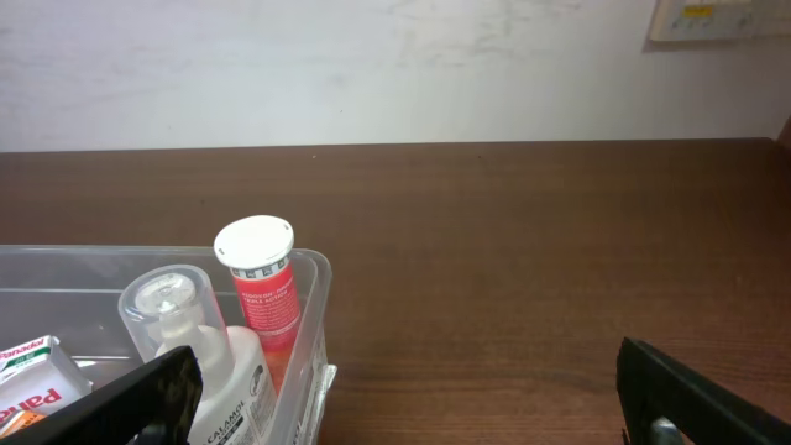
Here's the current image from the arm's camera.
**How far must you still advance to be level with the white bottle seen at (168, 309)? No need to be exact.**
7 centimetres.

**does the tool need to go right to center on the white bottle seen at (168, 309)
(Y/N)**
N.

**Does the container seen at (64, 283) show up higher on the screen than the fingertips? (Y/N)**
Y.

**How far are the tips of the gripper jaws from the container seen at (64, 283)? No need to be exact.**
26 centimetres.

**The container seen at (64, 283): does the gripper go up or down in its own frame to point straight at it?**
Down.

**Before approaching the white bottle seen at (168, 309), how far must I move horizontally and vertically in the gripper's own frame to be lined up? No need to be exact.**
Left by 10 centimetres, down by 4 centimetres.

